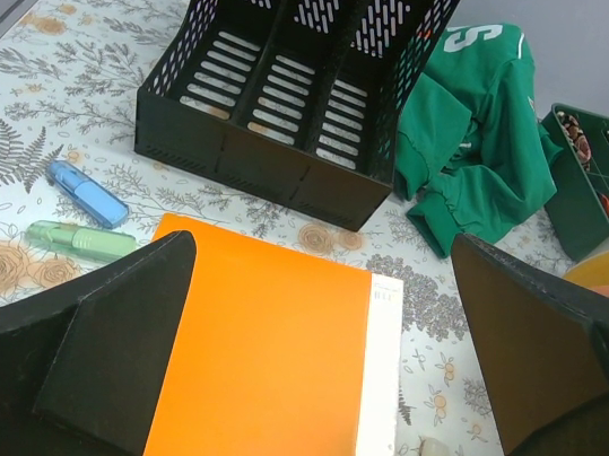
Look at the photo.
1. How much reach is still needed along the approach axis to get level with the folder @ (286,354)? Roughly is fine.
Something like 0.05 metres.
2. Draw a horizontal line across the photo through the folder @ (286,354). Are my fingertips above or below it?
The fingertips appear above the folder @ (286,354) in the photo.
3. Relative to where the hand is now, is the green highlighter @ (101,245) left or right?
Left, no doubt.
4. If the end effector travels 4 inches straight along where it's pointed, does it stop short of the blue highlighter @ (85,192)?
yes
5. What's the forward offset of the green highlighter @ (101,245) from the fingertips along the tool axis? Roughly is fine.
0.12 metres along the approach axis.
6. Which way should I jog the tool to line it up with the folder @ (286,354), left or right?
Left for the folder @ (286,354).
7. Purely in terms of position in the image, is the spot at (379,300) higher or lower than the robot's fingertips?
In the image, the spot at (379,300) appears lower than the robot's fingertips.
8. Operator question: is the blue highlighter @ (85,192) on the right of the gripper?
no
